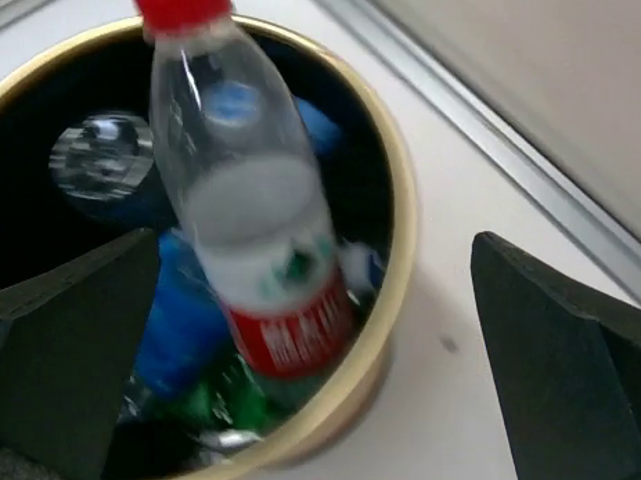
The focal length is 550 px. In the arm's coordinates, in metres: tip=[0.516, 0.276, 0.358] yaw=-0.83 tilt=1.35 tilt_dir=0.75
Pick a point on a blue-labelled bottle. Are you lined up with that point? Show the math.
Blue-labelled bottle: pixel (176, 322)
Spot straight below the gripper: (328, 328)
Error right in the image ≈ -0.081 m
Error up in the image ≈ 0.009 m
Image right, in the arm's axes = (cos(yaw), sin(yaw)) = (cos(-0.83), sin(-0.83)) = (0.675, -0.738)
Image up, in the arm's axes = (-sin(yaw), cos(yaw)) = (0.738, 0.675)
Move = error right × image right + error up × image up = -0.081 × (0.675, -0.738) + 0.009 × (0.738, 0.675) = (-0.048, 0.066) m
Target = tip + move = (0.516, 0.276) + (-0.048, 0.066) = (0.468, 0.342) m
Length of the move = √((-0.048)² + 0.066²) = 0.082 m
Lined up (within 0.02 m)? 0.082 ≥ 0.02, so no
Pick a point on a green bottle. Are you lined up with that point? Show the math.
Green bottle: pixel (218, 405)
Spot straight below the gripper: (328, 328)
Error right in the image ≈ -0.065 m
Error up in the image ≈ -0.029 m
Image right, in the arm's axes = (cos(yaw), sin(yaw)) = (cos(-0.83), sin(-0.83)) = (0.675, -0.738)
Image up, in the arm's axes = (-sin(yaw), cos(yaw)) = (0.738, 0.675)
Move = error right × image right + error up × image up = -0.065 × (0.675, -0.738) + (-0.029) × (0.738, 0.675) = (-0.065, 0.028) m
Target = tip + move = (0.516, 0.276) + (-0.065, 0.028) = (0.451, 0.304) m
Length of the move = √((-0.065)² + 0.028²) = 0.071 m
Lined up (within 0.02 m)? 0.071 ≥ 0.02, so no
